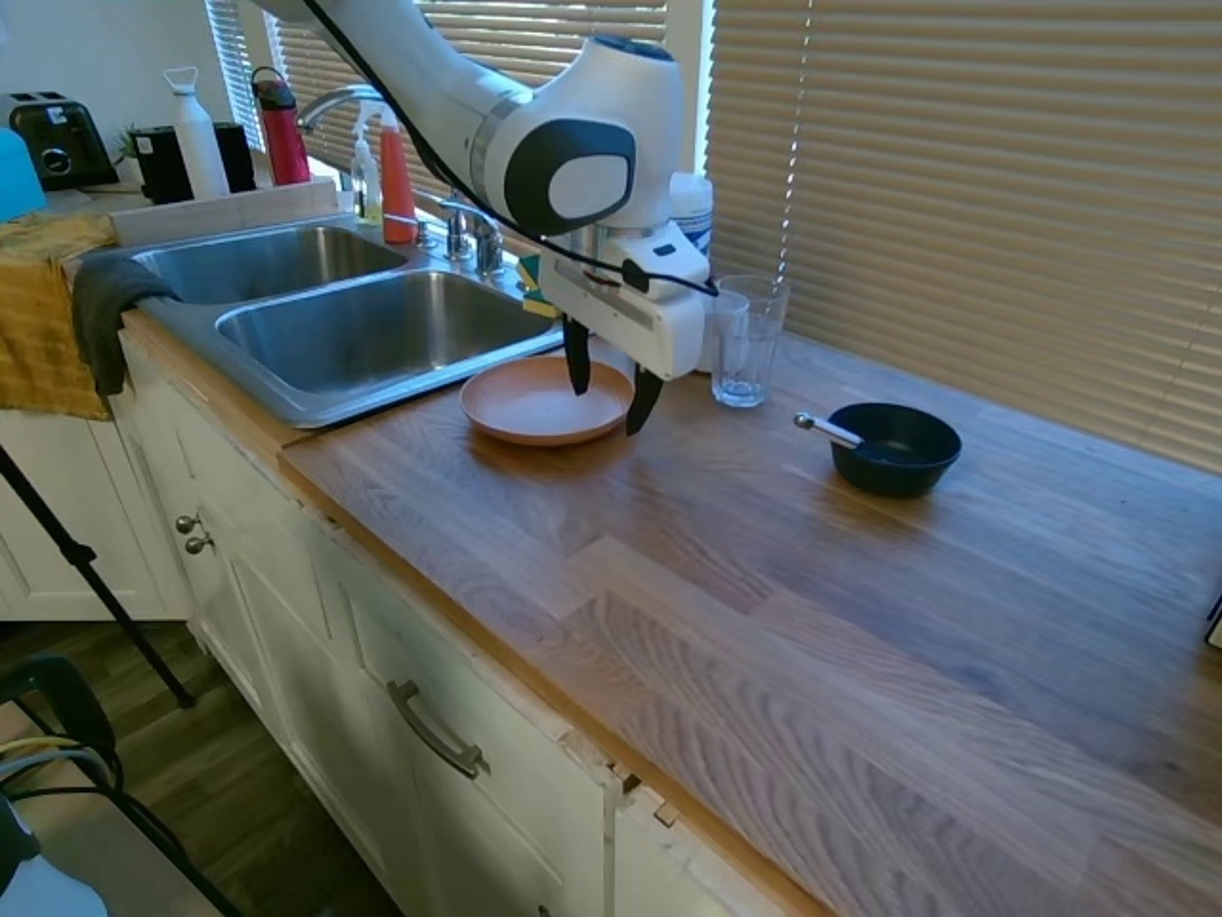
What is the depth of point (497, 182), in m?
0.529
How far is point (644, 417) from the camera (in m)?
0.740
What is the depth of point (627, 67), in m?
0.534
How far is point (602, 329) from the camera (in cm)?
70.4
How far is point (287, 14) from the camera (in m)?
0.398
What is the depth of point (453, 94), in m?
0.564
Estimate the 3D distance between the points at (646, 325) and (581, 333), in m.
0.115
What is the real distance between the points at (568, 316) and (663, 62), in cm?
26.7
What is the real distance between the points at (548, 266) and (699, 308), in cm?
17.8
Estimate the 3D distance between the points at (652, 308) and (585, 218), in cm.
10.4
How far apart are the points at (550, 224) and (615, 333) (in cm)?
16.4
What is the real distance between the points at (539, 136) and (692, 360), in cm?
22.9
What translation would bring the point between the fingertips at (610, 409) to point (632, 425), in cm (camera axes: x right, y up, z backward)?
2.3, -1.8, 4.3
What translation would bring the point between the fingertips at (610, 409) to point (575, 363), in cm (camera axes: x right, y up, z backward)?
-3.6, 4.7, 0.5
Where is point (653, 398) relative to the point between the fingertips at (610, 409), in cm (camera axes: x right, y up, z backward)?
4.2, 0.7, 5.6
